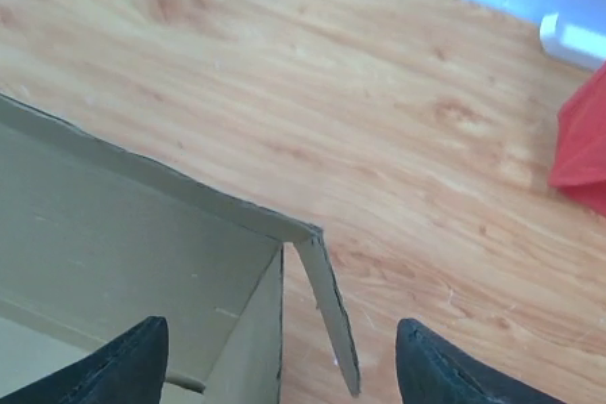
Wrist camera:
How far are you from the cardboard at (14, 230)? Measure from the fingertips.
0.164 m

